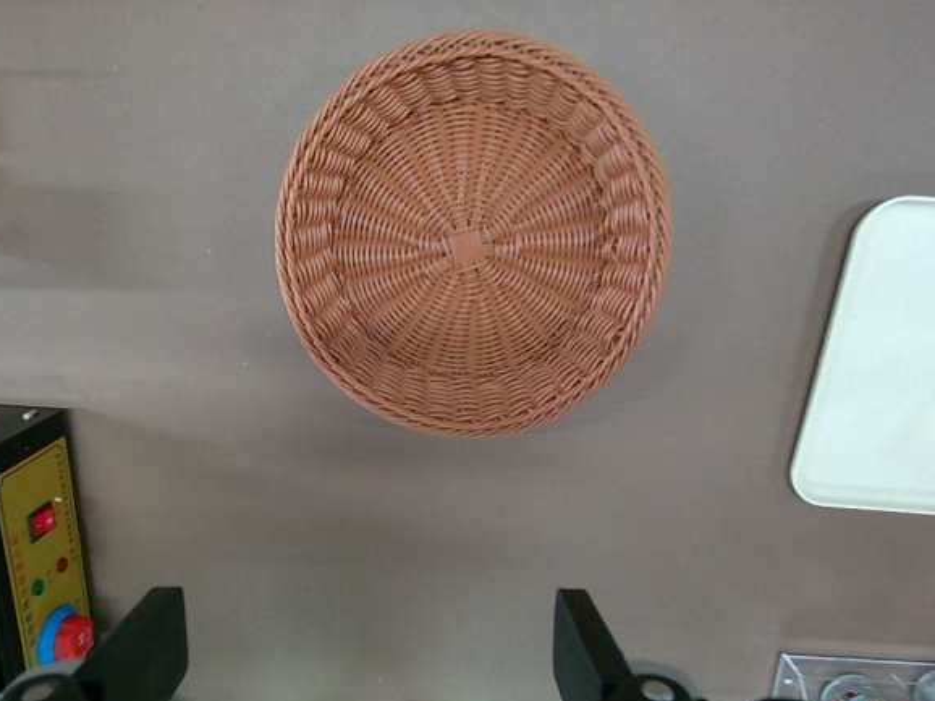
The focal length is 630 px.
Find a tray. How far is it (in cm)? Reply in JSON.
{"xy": [877, 374], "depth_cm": 53.0}
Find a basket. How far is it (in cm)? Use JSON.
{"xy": [474, 237], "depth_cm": 50.5}
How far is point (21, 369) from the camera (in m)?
0.57
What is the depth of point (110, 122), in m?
0.51
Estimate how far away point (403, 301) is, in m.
0.52
